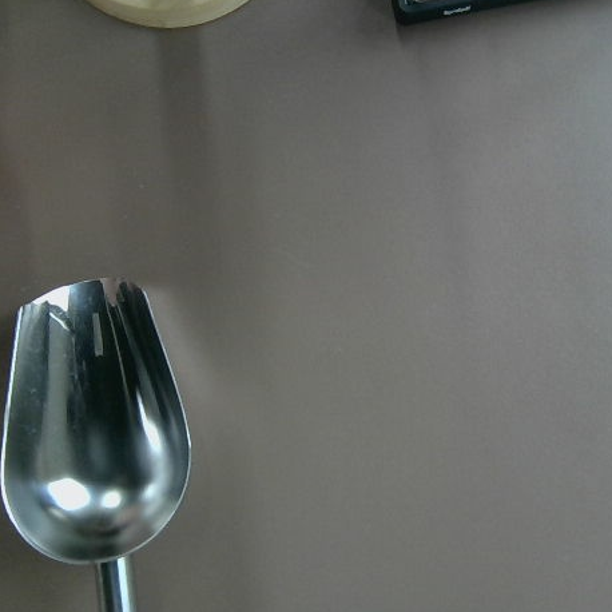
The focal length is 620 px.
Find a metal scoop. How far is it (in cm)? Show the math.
Position in the image: (95, 436)
Opposite edges: (95, 281), (95, 564)
Span in the image = 564 - 281 = 283 px
Real span: about 14.9 cm
Distance = focal length * real span / span in the image = 620 * 14.9 / 283 = 32.6 cm
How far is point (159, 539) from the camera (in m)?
0.35
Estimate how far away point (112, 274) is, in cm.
35.4
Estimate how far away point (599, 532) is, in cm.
35.7
